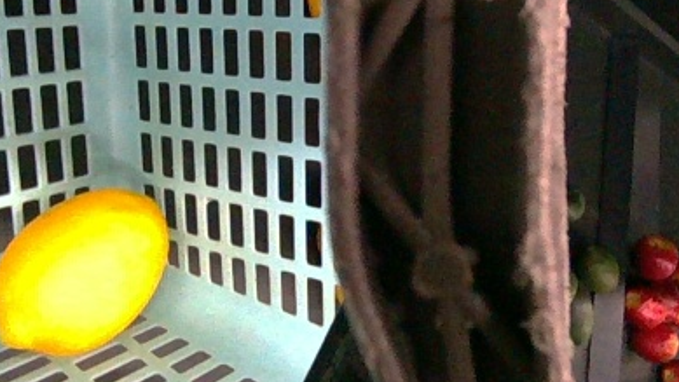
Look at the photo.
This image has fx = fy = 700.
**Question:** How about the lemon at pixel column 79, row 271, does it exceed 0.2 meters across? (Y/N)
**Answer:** N.

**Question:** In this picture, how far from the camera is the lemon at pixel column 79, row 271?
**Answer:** 296 millimeters.

